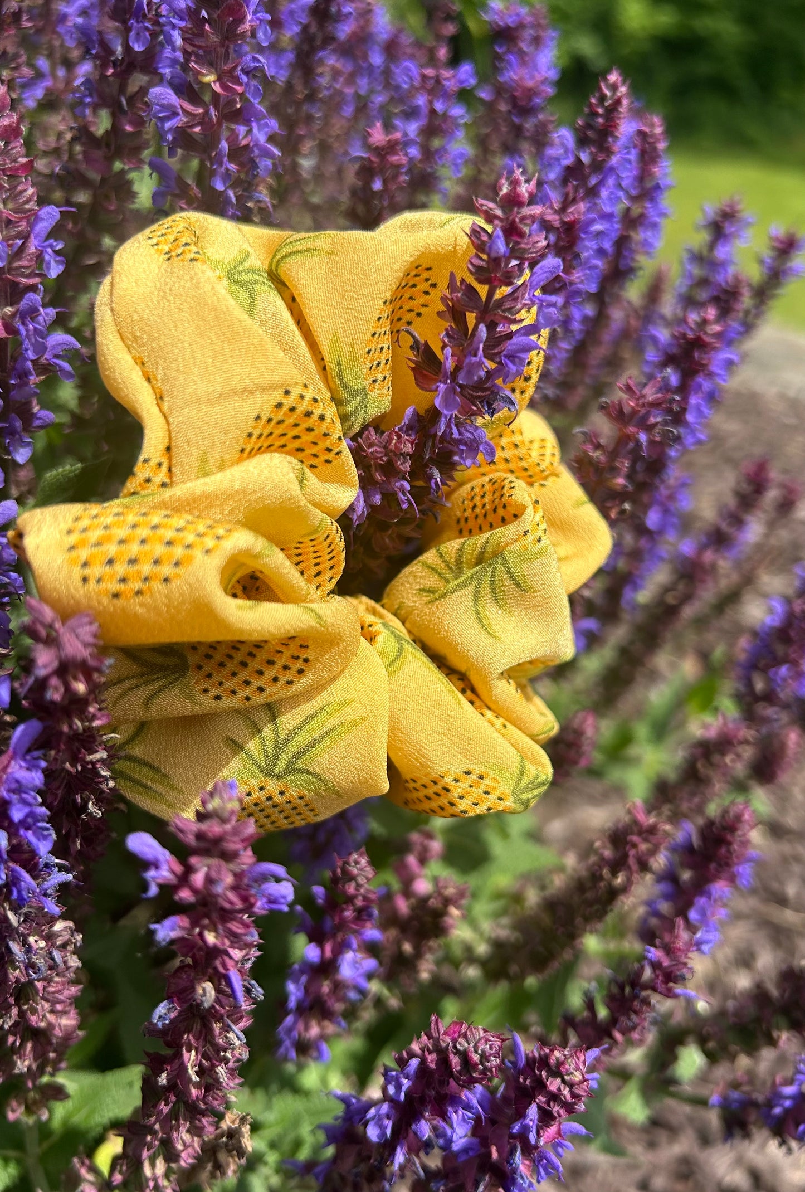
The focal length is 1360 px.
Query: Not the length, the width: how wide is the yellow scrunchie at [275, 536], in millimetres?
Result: My estimate is 118 mm.
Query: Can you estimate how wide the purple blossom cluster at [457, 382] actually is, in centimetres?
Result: About 2.3 cm.
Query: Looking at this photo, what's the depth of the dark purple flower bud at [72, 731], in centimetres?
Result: I'd estimate 22.9 cm.
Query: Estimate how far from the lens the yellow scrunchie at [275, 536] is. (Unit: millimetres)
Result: About 255 mm.
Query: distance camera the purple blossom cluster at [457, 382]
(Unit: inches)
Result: About 10.3 in.
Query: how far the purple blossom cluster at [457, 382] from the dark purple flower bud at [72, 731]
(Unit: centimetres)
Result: 9.8 cm
